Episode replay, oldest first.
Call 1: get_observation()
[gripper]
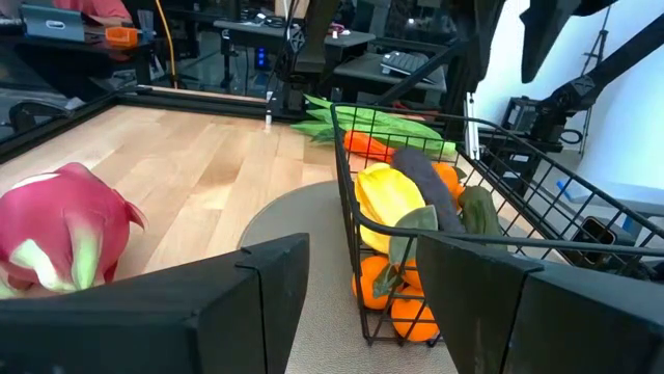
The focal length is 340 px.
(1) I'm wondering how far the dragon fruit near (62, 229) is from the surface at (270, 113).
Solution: roughly 51.3 cm
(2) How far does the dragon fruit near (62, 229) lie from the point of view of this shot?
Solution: roughly 25.1 cm
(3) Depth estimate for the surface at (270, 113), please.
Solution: roughly 72.2 cm
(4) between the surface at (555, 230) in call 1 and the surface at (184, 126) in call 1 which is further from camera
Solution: the surface at (184, 126) in call 1
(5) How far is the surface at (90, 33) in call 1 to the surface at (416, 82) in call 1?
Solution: roughly 178.7 cm
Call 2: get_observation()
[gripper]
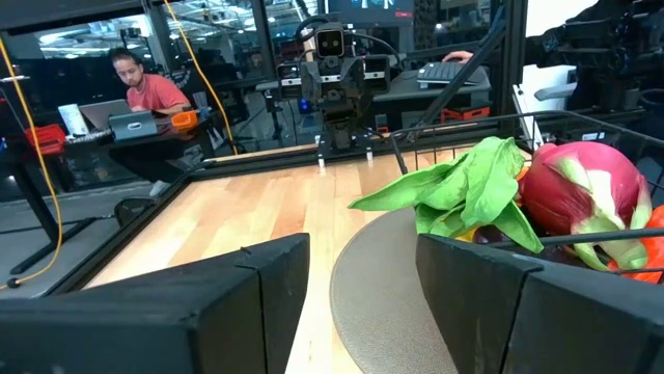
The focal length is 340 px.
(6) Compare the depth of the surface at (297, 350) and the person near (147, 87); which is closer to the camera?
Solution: the surface at (297, 350)
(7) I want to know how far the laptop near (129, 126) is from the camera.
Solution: roughly 185.3 cm
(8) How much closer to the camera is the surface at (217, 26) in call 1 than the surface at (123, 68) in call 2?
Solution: 82.2 cm
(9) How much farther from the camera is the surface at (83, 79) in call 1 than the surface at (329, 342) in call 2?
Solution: 151.7 cm
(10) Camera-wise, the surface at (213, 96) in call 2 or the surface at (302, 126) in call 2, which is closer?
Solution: the surface at (213, 96) in call 2
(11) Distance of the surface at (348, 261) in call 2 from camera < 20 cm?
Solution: nope
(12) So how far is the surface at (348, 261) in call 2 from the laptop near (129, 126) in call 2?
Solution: roughly 190.4 cm
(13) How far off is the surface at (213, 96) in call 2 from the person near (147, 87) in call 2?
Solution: roughly 43.9 cm
